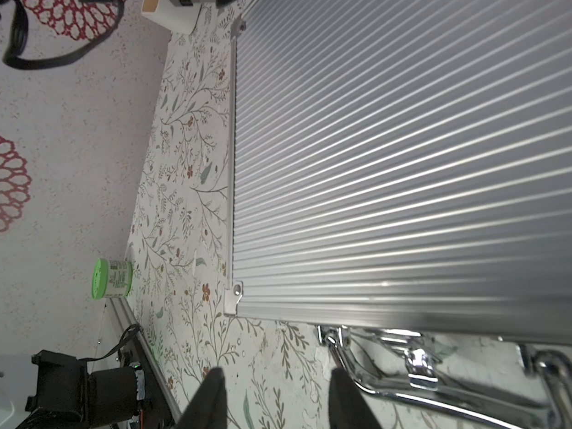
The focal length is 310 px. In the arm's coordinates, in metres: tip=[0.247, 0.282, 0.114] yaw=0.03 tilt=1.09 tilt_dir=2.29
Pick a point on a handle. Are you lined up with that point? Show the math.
Handle: pixel (493, 407)
Spot straight below the gripper: (433, 360)
Error right in the image: about 0.024 m
Error up in the image: about -0.016 m
Image right, in the arm's axes = (cos(yaw), sin(yaw)) = (cos(0.03), sin(0.03)) = (1.000, 0.030)
Image up, in the arm's axes = (-sin(yaw), cos(yaw)) = (-0.030, 1.000)
Move = error right * image right + error up * image up = 0.024 * (1.000, 0.030) + (-0.016) * (-0.030, 1.000) = (0.024, -0.015) m
New position = tip + move = (0.247, 0.282) + (0.024, -0.015) = (0.271, 0.267) m
Length of the move = sqrt(0.024^2 + (-0.015)^2) = 0.028 m
Lined up (within 0.02 m)? 0.028 >= 0.02, so no
